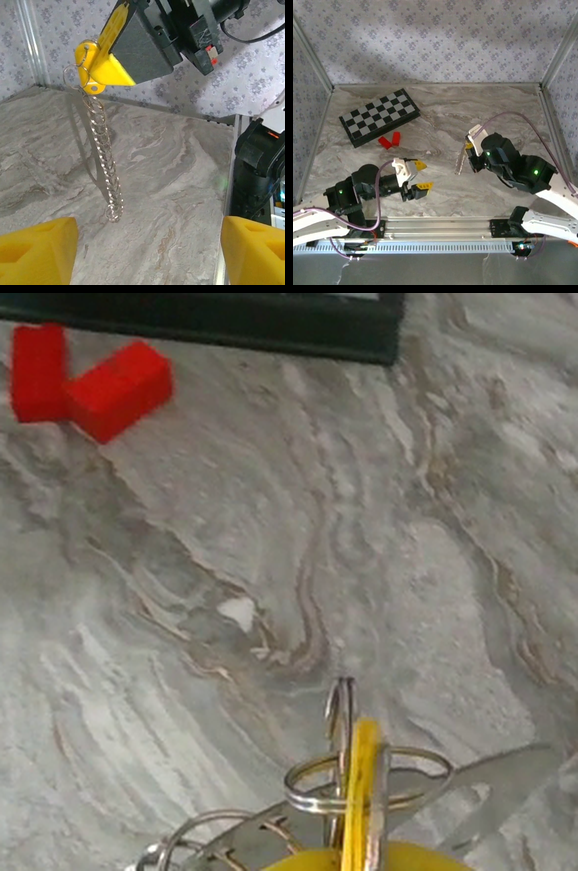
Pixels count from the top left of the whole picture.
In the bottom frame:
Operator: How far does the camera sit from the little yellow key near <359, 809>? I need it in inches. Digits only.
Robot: 3.0
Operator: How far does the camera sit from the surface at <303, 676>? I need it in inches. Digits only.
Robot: 16.0
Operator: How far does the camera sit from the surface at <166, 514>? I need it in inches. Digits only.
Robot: 18.0
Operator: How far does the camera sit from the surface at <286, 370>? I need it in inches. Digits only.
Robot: 20.4
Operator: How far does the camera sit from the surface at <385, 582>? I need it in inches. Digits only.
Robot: 17.2
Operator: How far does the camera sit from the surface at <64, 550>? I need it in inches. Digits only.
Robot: 17.4
